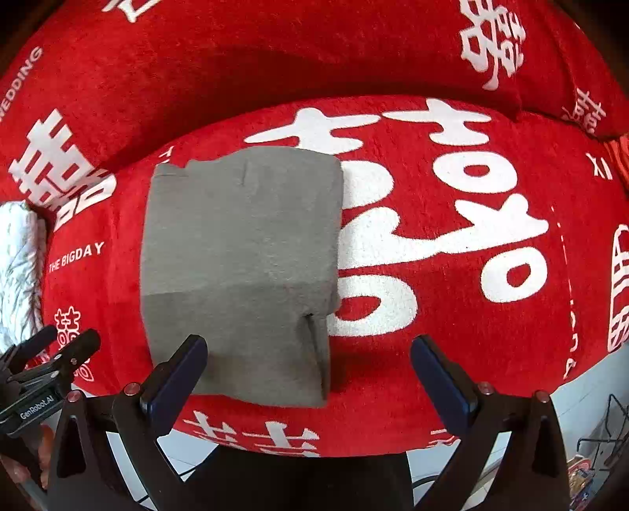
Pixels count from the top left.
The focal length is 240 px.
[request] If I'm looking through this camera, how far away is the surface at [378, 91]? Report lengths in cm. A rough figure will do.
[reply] 27 cm
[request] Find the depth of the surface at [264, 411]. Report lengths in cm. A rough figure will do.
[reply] 23 cm
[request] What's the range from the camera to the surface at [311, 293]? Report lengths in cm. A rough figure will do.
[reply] 21 cm
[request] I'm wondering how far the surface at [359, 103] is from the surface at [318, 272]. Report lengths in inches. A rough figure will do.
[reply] 10 in
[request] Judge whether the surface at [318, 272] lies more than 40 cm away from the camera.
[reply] No
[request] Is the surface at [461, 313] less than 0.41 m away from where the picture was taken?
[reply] Yes
